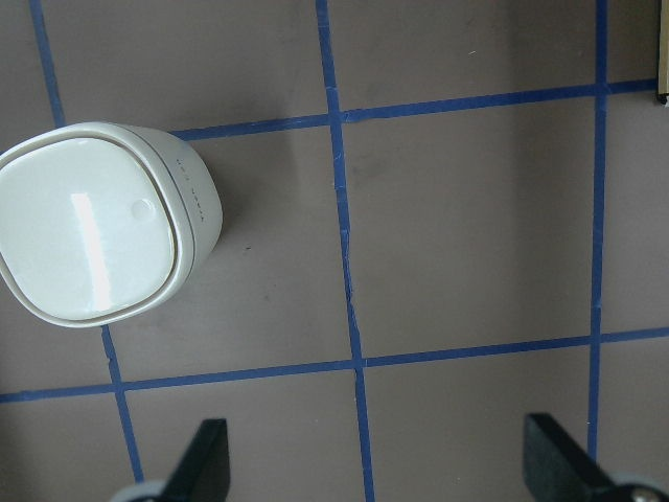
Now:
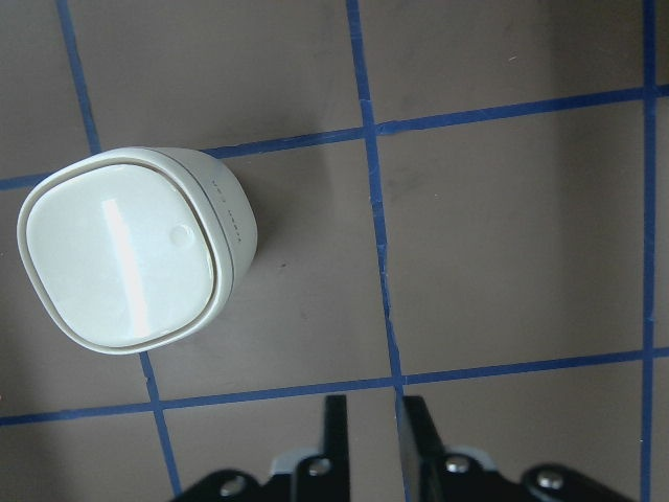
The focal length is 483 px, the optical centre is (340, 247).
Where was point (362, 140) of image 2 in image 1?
[327, 127]
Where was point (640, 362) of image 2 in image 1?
[588, 347]
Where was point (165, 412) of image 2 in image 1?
[127, 394]
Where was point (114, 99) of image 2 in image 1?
[80, 78]
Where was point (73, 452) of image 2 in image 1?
[32, 433]
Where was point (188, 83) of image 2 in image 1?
[156, 64]
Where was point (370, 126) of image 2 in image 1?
[335, 113]
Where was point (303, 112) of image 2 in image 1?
[270, 97]
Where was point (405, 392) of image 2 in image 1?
[365, 375]
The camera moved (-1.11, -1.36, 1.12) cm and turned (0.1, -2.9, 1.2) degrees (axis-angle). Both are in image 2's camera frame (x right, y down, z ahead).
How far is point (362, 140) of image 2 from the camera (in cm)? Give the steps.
In image 1: (327, 127)
Lens distortion: small
Without the rotation = (327, 127) rotated by (-0.1, 2.9, -1.2) degrees = (349, 128)
Disparity in x = 349 - 362 = -13 px
Pixels from centre = 349 - 340 = 9 px
Depth = (focal length * move right - pixels from centre * move ahead) / disparity = (483 * (-1.11) - 9 * 1.12) / (-13) = (-536.13 - 10.08) / (-13) = -546.21 / (-13) = 42.0 cm
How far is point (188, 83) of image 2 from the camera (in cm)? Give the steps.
In image 1: (156, 64)
Lens distortion: small
Without the rotation = (156, 64) rotated by (-0.1, 2.9, -1.2) degrees = (180, 72)
Disparity in y = 72 - 83 = -11 px
Pixels from centre = 72 - 247 = -175 px
Depth = (focal length * move down - pixels from centre * move ahead) / disparity = (483 * (-1.36) - (-175) * 1.12) / (-11) = (-656.88 - (-196)) / (-11) = -460.88 / (-11) = 41.9 cm
